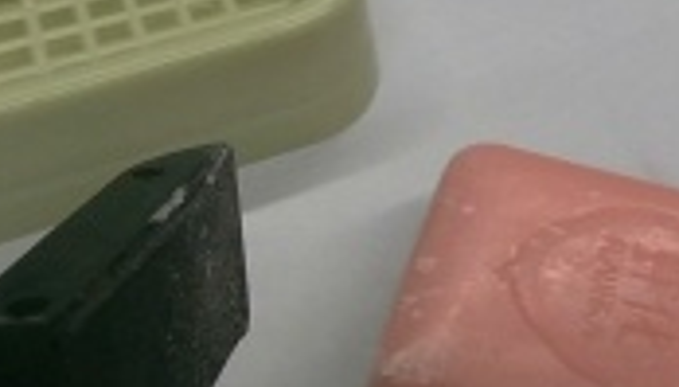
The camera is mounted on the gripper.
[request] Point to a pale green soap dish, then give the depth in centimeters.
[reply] x=21, y=29, 19 cm
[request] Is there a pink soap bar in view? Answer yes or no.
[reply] Yes.
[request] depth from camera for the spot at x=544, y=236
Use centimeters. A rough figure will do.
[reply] About 13 cm.
